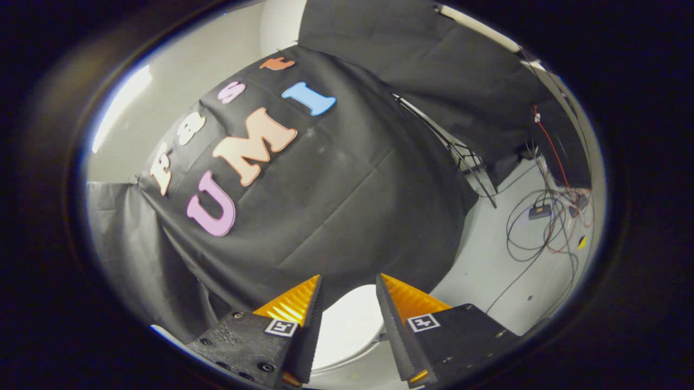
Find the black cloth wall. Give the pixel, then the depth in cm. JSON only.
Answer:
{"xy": [325, 189], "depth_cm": 65.4}

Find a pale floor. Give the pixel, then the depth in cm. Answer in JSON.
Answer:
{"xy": [488, 271], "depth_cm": 41.1}

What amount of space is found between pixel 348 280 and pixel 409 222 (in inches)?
13.87

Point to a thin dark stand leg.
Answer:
(467, 166)

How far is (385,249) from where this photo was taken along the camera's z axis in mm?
628

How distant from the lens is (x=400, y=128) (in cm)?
68.2

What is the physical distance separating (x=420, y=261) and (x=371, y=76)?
1.02 metres

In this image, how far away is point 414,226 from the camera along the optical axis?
63.9 cm

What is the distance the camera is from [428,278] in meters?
0.60

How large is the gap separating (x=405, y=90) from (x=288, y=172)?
0.68 meters

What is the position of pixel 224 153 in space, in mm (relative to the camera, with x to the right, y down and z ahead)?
(-628, -259, 657)

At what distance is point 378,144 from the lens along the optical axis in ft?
2.15

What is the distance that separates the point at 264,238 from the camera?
0.64 m

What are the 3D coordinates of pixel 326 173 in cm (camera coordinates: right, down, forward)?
(-9.7, -11.4, 66.1)

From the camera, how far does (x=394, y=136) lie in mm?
665

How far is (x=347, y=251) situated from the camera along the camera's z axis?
62.9 cm

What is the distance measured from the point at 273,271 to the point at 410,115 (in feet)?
3.36

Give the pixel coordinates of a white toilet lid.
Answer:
(349, 324)
